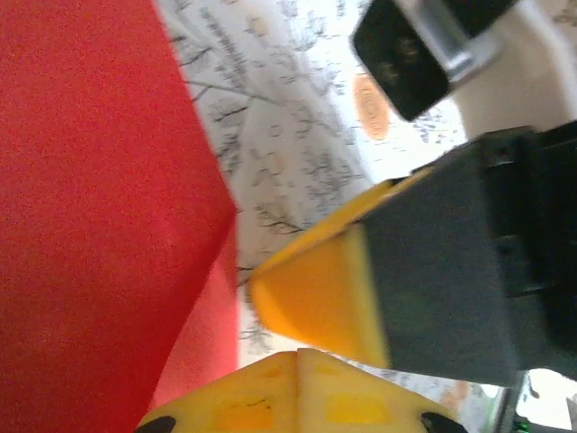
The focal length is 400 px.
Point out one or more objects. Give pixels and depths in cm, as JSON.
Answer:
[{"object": "red paper", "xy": [75, 216], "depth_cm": 9.5}]

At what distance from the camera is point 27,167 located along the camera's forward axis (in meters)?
0.089

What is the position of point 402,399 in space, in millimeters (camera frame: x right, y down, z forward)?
(20, 32, 67)

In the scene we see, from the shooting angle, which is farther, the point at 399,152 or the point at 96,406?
the point at 399,152

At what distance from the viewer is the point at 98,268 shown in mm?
98

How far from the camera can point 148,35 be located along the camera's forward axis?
0.118m

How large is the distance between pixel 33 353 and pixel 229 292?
57 millimetres

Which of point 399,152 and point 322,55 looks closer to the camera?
point 322,55

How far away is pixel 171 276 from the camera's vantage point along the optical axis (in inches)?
4.46

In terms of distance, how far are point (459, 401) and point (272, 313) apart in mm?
220

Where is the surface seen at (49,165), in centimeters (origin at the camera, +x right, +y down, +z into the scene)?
(-5.6, -1.2, 9.3)

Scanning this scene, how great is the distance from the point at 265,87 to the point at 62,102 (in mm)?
78

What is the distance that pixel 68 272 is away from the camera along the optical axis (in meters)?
0.092

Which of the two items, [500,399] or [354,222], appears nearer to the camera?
[354,222]

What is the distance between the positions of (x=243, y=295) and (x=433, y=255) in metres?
0.066

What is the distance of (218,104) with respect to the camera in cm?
13.6

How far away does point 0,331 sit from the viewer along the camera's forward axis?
8.1 cm

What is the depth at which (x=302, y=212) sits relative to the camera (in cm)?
16.3
